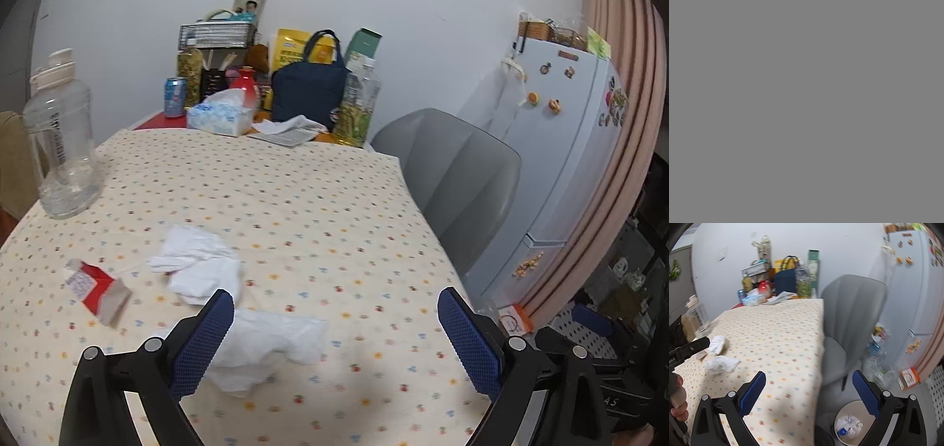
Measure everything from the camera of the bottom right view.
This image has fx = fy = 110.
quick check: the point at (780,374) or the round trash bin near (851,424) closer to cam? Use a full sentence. Weighing the point at (780,374) against the round trash bin near (851,424) for camera distance, the nearer is the point at (780,374).
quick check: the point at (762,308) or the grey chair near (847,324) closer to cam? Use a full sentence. Weighing the point at (762,308) against the grey chair near (847,324) for camera distance, the nearer is the point at (762,308).
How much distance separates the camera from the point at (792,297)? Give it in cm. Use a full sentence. From where the picture was taken, the point at (792,297) is about 68.0 centimeters away.
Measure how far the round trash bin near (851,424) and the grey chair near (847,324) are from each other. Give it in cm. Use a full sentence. The round trash bin near (851,424) and the grey chair near (847,324) are 63.8 centimeters apart.
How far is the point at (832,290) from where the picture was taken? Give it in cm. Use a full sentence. The camera sees the point at (832,290) at a depth of 69.0 centimeters.
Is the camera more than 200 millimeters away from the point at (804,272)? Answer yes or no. yes
